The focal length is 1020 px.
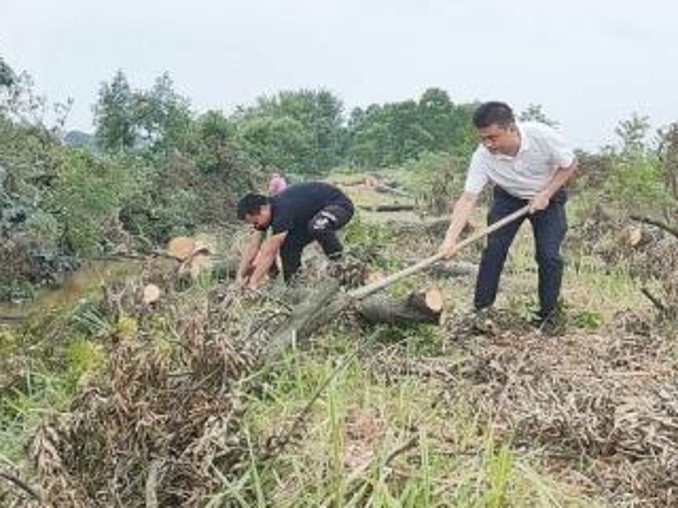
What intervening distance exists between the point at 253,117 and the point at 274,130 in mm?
2640

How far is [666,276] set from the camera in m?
7.20

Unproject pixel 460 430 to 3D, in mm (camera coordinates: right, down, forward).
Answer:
(413, 602, 3496)

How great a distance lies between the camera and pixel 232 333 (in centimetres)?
377

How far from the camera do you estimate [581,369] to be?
14.7 feet

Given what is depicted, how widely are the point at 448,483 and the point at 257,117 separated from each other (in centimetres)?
2181

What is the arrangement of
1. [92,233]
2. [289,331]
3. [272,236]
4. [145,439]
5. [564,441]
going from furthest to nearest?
[92,233] → [272,236] → [289,331] → [564,441] → [145,439]

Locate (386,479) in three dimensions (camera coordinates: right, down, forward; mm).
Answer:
(136, 651, 2956)

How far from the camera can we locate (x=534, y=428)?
3509 mm

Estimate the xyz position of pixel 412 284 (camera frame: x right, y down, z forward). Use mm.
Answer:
(484, 204, 6815)

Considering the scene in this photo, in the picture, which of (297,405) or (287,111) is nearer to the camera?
(297,405)

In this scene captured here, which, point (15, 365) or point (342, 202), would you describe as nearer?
point (15, 365)

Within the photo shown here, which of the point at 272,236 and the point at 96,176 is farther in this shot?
the point at 96,176

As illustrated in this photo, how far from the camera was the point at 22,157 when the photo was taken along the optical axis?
13131 mm

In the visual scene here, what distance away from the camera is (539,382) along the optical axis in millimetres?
3958

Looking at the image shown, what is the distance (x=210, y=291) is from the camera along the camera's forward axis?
5128 millimetres

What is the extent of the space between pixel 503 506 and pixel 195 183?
1459 cm

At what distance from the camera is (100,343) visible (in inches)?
164

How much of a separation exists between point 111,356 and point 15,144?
1136 cm

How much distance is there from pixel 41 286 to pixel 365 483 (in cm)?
892

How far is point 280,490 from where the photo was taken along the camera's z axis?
9.58 feet

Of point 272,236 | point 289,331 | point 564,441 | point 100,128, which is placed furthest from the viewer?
point 100,128

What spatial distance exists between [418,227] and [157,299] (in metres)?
5.86
